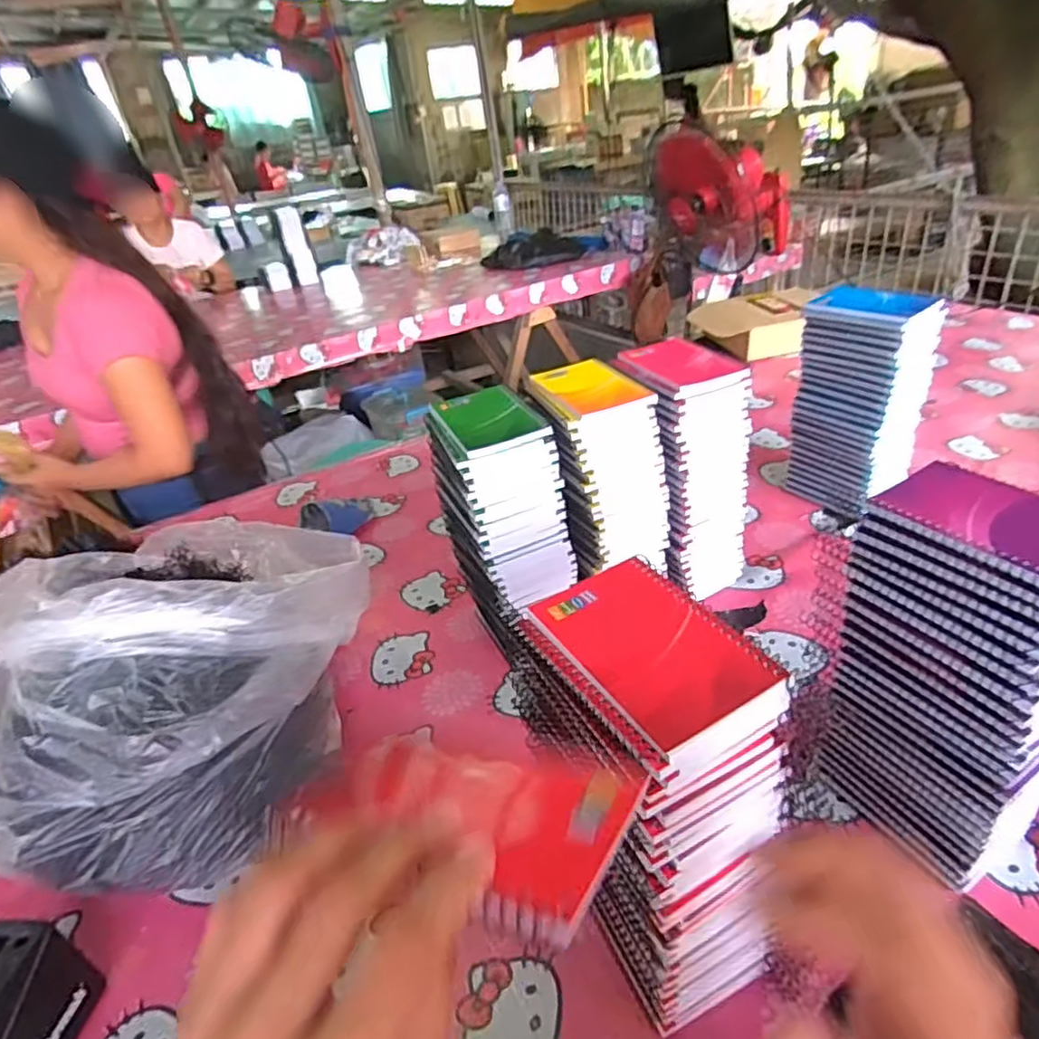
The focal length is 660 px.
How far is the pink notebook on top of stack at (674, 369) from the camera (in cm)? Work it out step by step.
Endpoints: (622, 351), (747, 395)
Physical span ≈ 13.9 cm
Span in the image = √((747 − 622)² + (395 − 351)²) = 133 px
Depth = focal length × physical span ÷ span in the image = 660 × 13.9 ÷ 133 = 69.0 cm
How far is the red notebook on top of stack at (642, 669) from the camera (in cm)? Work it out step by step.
Endpoints: (582, 580), (743, 739)
Physical span ≈ 12.2 cm
Span in the image = √((743 − 582)² + (739 − 580)²) = 226 px
Depth = focal length × physical span ÷ span in the image = 660 × 12.2 ÷ 226 = 35.6 cm
